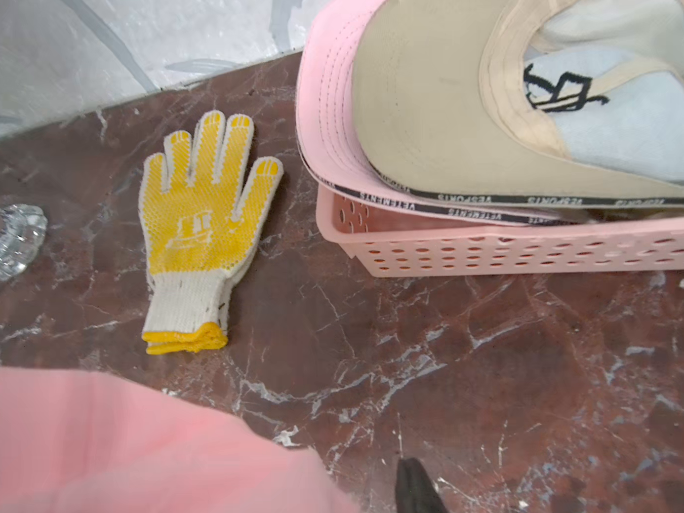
Measured along the approach axis, the fingertips are short of the yellow glove at 203,217 by 23.9 centimetres.
With respect to the fingers, the yellow glove at 203,217 is located on the left.
